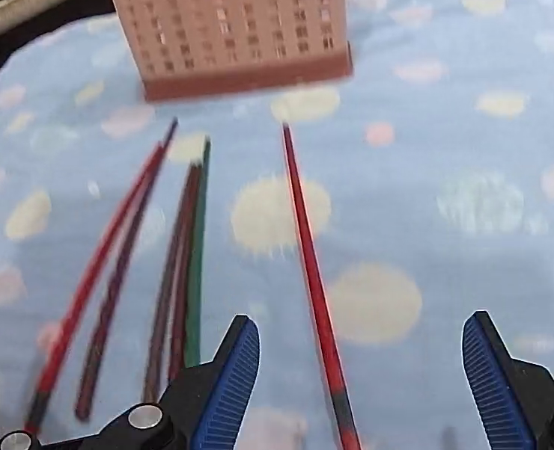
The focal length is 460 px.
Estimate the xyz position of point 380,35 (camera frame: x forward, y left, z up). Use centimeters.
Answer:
(40.5, -9.3, 17.9)

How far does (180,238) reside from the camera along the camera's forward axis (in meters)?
0.284

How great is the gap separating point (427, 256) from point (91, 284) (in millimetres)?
201

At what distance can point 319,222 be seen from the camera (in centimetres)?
27.2

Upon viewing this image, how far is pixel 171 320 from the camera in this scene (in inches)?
9.64

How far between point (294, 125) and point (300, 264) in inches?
4.89

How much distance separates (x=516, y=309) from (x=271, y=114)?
228 mm

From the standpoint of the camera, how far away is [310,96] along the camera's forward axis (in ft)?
1.168

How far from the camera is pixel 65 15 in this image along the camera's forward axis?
639mm

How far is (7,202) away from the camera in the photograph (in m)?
0.345

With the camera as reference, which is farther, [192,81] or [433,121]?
[192,81]

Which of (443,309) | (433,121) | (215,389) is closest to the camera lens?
(215,389)

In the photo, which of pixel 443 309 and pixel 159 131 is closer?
pixel 443 309

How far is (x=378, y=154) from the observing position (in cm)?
30.0

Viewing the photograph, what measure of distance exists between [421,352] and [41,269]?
9.67 inches

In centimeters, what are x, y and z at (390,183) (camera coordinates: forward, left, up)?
(28.1, -7.0, 2.6)

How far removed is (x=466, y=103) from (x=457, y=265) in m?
0.147

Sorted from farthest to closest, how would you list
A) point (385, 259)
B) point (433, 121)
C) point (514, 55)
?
point (514, 55) > point (433, 121) > point (385, 259)

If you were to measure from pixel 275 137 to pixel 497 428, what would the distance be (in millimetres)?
275

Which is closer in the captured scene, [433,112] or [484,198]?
[484,198]

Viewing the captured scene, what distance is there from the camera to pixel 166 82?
0.386 metres

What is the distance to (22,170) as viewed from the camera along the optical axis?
37.1cm

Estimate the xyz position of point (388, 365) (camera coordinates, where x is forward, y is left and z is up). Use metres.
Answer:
(0.205, -0.050, -0.066)
